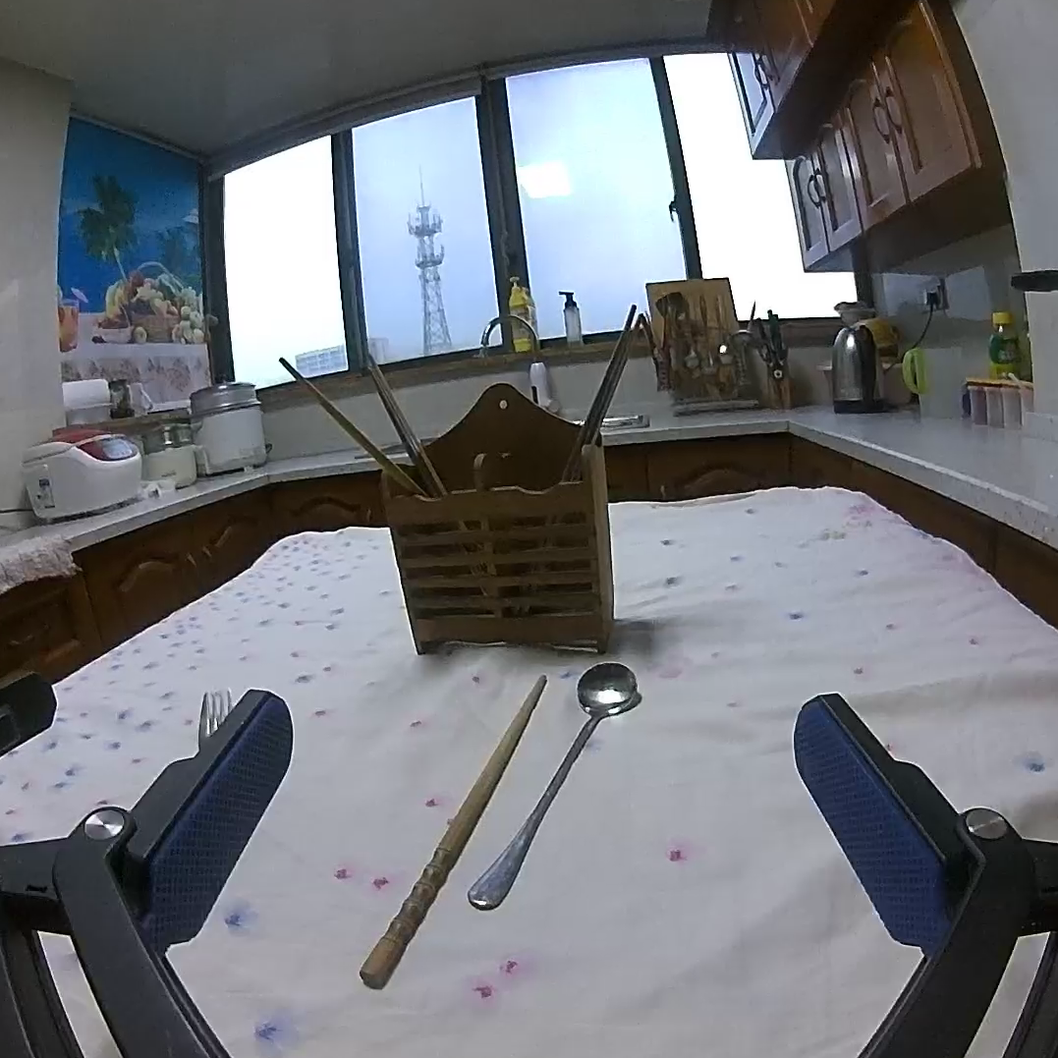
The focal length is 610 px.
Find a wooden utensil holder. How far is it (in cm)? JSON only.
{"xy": [507, 557], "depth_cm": 40.7}
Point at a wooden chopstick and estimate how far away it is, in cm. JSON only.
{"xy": [387, 952], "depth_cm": 16.9}
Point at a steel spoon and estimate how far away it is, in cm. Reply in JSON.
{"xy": [605, 690], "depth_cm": 33.2}
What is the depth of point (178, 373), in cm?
206.9
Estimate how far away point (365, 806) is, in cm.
25.7
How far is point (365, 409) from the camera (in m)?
2.15
